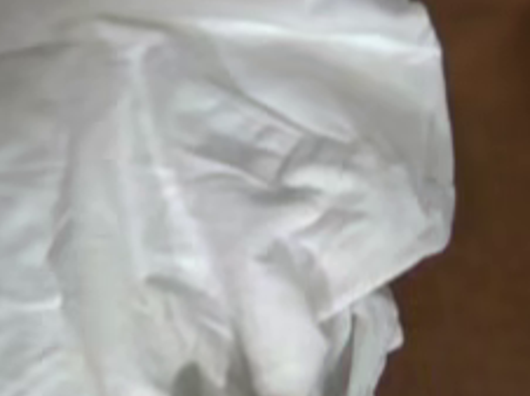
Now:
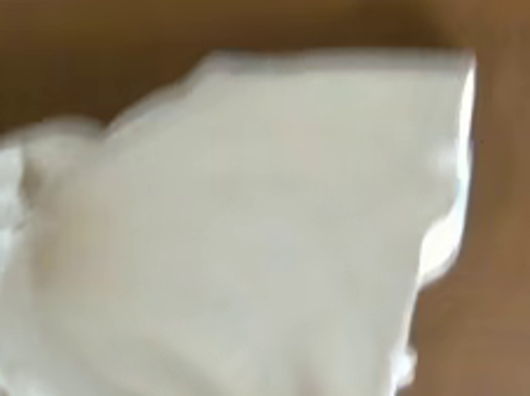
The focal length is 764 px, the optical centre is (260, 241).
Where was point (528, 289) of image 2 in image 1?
[489, 291]
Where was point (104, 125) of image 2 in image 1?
hidden
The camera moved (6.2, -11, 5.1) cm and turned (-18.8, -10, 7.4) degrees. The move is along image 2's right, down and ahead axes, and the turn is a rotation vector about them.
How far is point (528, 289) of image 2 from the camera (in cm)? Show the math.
Match in image 1: (489, 291)
Lens distortion: small
Without the rotation = (489, 291) rotated by (18.8, 10, -7.4) degrees = (646, -14)
Parallax in y = -14 - 289 = -303 px
Pixels from centre = -14 - 241 = -255 px
Depth = (focal length * move down - pixels from centre * move ahead) / parallax = (764 * (-11) - (-255) * 5.1) / (-303) = (-8404 - (-1300.5)) / (-303) = -7103.5 / (-303) = 23.4 cm
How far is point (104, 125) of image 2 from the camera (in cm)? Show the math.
Match in image 1: hidden, so can't triangulate
Depth ≈ 26.2 cm
